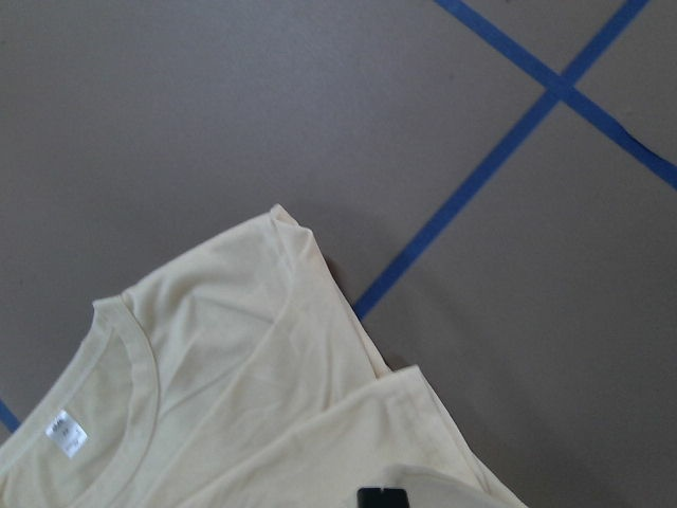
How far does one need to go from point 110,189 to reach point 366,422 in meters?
0.226

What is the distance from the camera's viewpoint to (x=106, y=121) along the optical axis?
0.335m

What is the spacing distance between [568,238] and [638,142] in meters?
0.065

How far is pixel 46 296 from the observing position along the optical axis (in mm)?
334

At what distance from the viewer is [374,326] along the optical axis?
0.292 meters

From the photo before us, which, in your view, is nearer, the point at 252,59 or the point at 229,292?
the point at 229,292

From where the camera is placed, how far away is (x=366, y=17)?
12.01 inches

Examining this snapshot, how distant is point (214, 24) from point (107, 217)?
0.147 meters

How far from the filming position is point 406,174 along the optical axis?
0.294m

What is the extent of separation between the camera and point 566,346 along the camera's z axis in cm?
27.1

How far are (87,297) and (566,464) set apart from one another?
31.2cm

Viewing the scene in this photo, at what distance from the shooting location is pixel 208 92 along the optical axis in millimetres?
322

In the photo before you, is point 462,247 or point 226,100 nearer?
point 462,247

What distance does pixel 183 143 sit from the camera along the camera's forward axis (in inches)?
12.71

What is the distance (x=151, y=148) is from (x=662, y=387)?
337mm

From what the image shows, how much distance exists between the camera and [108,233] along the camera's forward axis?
0.328 m

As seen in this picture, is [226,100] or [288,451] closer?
[288,451]

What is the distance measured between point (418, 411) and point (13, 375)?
275 mm

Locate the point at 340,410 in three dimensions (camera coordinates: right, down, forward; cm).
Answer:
(0.0, 9.3, 29.0)

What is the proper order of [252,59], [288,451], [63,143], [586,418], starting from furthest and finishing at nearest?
[63,143], [252,59], [288,451], [586,418]

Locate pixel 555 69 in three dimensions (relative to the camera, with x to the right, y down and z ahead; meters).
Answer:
(0.125, -0.106, 0.282)

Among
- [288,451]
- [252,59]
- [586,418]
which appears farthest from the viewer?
[252,59]

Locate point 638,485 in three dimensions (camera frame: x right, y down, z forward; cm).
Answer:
(16.0, 12.4, 26.0)
